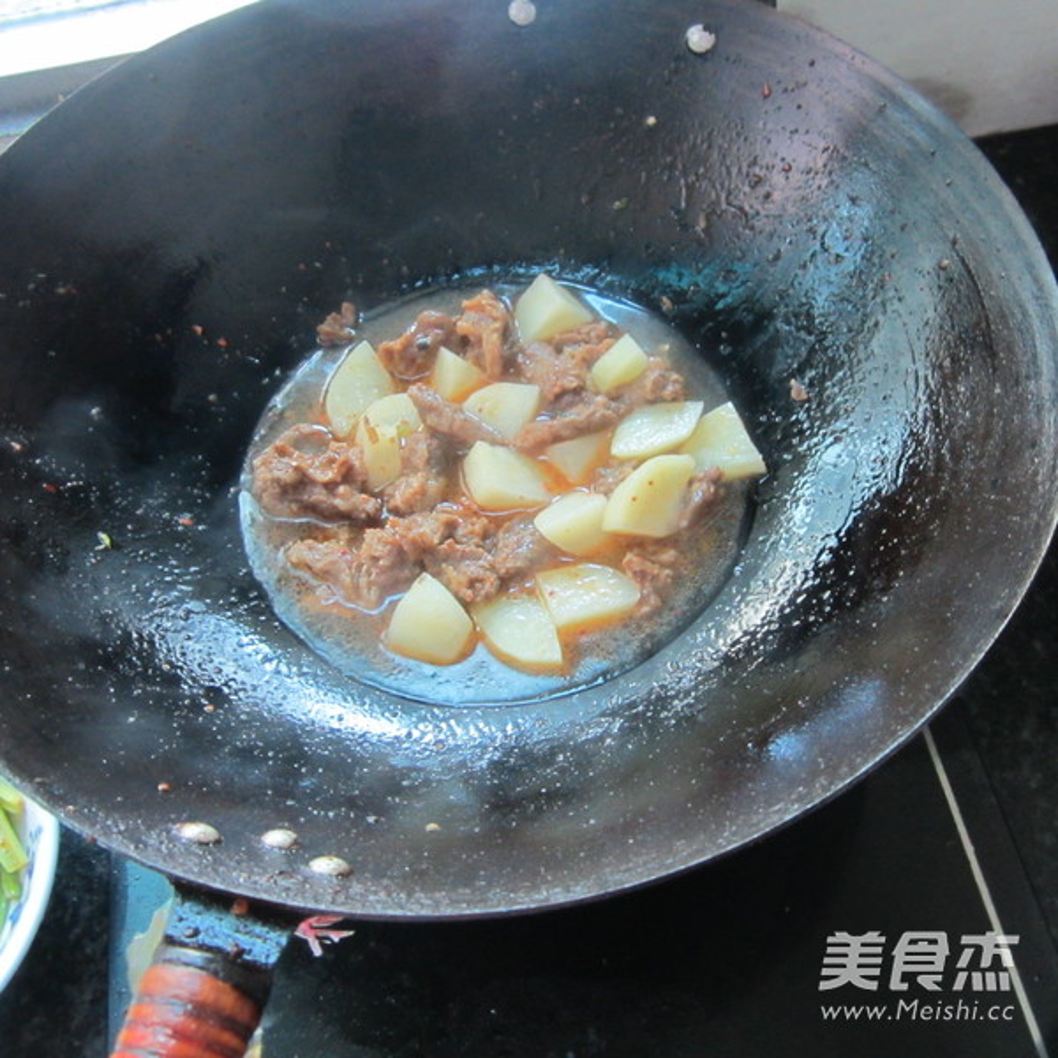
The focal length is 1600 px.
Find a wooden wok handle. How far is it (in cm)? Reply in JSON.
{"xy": [191, 1009], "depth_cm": 39.5}
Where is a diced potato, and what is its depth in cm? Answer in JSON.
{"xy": [649, 498], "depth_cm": 50.9}
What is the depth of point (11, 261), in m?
0.50
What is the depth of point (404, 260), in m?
0.57
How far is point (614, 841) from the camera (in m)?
0.41
